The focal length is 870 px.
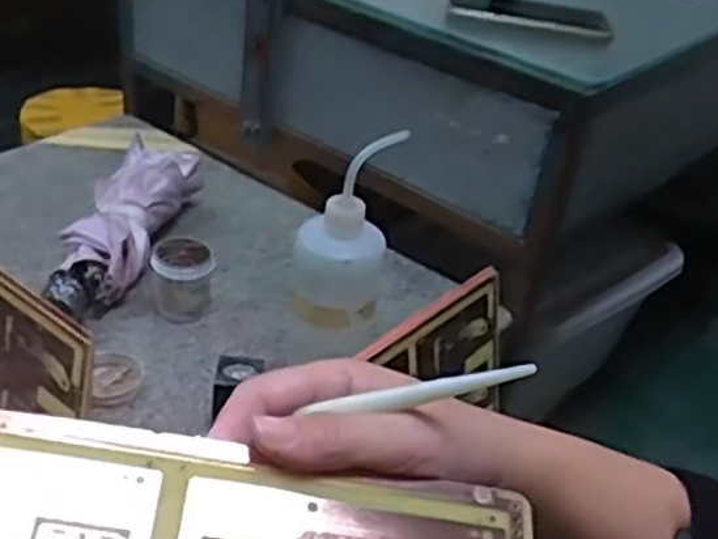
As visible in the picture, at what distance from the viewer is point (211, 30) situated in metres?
1.052

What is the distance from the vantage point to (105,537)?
27.3cm

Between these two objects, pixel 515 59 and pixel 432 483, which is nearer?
pixel 432 483

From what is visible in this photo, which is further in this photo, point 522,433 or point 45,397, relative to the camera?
point 45,397

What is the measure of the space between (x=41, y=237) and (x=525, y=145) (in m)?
0.486

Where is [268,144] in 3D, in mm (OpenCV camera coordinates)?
(-109, -149, 1040)

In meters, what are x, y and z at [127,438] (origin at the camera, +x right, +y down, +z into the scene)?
(-0.080, 0.059, 0.293)

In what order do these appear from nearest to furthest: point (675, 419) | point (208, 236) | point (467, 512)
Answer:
point (467, 512) → point (208, 236) → point (675, 419)

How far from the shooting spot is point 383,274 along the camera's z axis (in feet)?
2.971

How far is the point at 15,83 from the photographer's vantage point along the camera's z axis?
2.459m

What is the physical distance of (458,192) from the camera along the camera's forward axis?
882 mm

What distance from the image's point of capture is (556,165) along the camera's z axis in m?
0.809

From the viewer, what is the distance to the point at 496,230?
87.9cm

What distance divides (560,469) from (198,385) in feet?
1.424

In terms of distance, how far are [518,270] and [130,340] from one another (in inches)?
15.80

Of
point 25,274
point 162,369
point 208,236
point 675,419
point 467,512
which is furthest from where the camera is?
point 675,419

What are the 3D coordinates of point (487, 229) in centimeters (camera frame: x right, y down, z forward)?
(12.8, -3.9, 88.4)

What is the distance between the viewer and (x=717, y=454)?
5.290ft

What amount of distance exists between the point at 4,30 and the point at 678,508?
7.815ft

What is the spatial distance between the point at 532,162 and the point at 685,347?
1062mm

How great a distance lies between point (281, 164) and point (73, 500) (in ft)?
2.662

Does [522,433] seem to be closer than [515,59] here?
Yes

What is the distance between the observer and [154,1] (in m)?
1.075
